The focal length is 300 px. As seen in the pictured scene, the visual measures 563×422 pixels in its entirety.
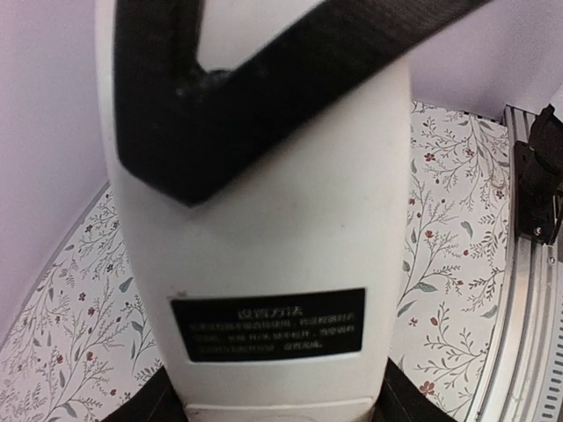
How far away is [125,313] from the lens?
15.17 inches

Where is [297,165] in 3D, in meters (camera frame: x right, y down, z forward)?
(0.003, -0.006, 0.046)

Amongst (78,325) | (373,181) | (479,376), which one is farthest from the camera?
(78,325)

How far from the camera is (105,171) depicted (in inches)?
22.85

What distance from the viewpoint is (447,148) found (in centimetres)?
44.0

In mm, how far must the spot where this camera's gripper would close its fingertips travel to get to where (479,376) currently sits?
305

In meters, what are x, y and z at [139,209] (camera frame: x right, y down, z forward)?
(-0.024, 0.001, 0.047)

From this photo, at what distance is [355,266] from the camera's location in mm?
51

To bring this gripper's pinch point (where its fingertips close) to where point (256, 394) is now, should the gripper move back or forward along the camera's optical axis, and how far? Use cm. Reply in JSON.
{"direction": "back", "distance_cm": 3.1}

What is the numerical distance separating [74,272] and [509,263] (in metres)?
0.69

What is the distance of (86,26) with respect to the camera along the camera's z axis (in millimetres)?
430

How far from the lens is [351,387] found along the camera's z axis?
61mm

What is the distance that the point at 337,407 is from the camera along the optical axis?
6.3cm

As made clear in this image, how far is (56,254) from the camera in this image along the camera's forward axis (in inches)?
19.31

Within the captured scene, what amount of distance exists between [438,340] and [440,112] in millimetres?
408

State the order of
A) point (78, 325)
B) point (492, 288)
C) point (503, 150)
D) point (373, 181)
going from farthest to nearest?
1. point (503, 150)
2. point (78, 325)
3. point (492, 288)
4. point (373, 181)

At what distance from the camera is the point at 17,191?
16.13 inches

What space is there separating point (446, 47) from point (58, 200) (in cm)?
81.6

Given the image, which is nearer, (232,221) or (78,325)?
(232,221)

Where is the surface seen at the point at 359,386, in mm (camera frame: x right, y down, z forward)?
(19, 43, 61)

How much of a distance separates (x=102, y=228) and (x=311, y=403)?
1.808ft

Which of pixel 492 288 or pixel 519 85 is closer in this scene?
pixel 492 288

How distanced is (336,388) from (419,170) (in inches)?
16.89

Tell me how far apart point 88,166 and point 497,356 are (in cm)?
75.7

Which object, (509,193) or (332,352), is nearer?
(332,352)

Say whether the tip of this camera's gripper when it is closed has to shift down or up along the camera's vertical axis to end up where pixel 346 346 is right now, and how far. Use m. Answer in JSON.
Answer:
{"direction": "up", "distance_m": 0.023}

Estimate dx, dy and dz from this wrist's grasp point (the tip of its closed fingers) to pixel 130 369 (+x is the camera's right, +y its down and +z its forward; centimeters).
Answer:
(-20.2, 16.9, 24.0)
